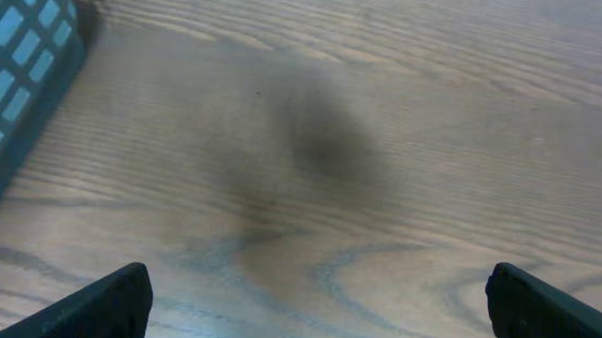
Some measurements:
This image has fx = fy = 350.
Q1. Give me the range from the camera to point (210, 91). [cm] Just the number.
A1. 34.2

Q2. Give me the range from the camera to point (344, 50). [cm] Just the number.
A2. 37.1

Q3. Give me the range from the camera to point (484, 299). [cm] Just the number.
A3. 29.5

